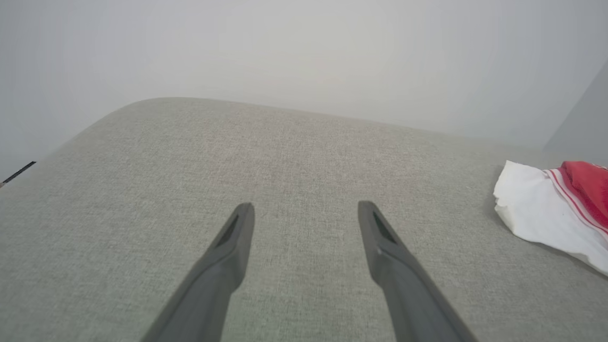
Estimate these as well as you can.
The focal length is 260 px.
The depth at pixel [298, 33] is 47.6 centimetres.
The depth at pixel [315, 192] is 24.0 centimetres.
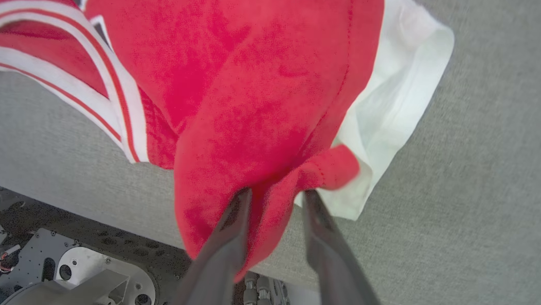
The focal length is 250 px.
The depth at pixel [134, 167] is 16.3 centimetres.
The depth at pixel [320, 43] is 11.3 centimetres.
